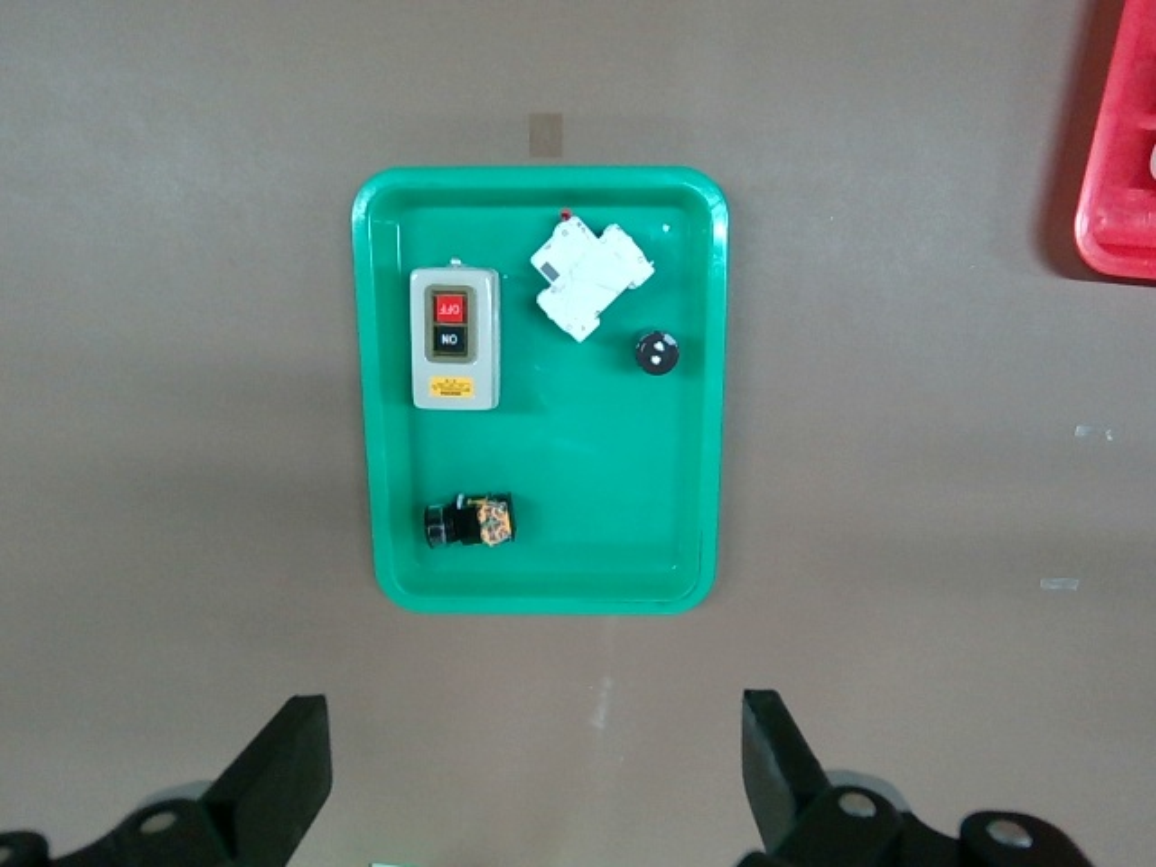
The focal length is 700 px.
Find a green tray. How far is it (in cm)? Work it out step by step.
Location: (389, 362)
Endpoints: (540, 167), (540, 613)
Apparent size = 613 - 167 = 446 px
Real size: about 33.0 cm
Depth = focal length * real size / apparent size = 700 * 33.0 / 446 = 51.8 cm
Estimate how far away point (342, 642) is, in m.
0.583
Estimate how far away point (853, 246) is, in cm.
50.5
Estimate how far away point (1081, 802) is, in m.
0.605
